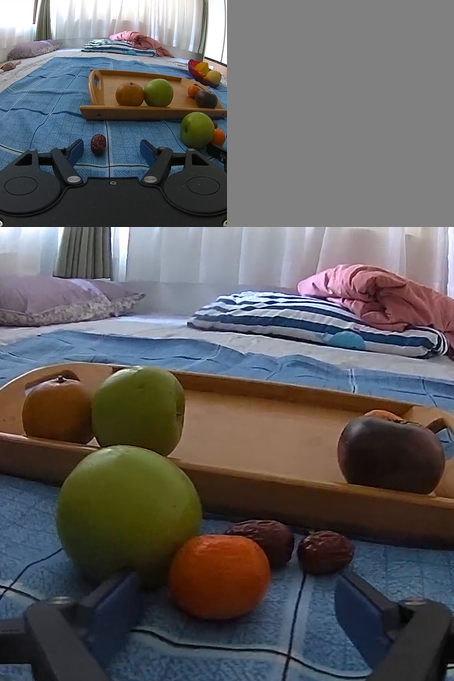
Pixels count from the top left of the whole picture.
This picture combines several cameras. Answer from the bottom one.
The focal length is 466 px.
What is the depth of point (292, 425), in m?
0.40
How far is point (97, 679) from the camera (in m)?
0.07
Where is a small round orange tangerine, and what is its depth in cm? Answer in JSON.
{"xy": [219, 577], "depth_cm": 15.7}
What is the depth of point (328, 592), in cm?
18.7
